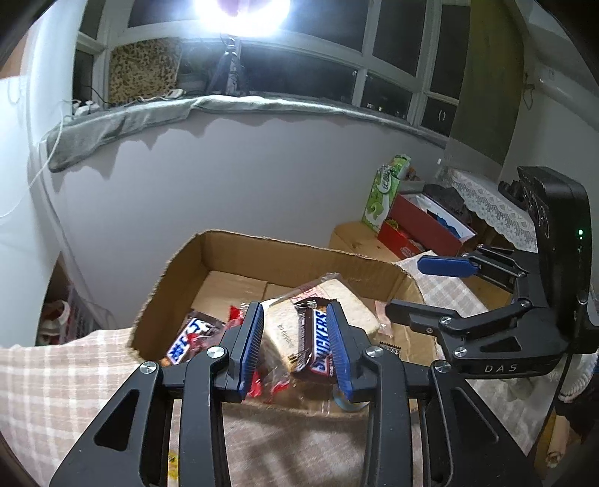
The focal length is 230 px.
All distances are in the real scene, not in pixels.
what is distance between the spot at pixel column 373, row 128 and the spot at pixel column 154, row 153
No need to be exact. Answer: 67 centimetres
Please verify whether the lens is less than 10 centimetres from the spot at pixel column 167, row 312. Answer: No
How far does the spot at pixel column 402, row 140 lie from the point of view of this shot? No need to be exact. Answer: 76 centimetres
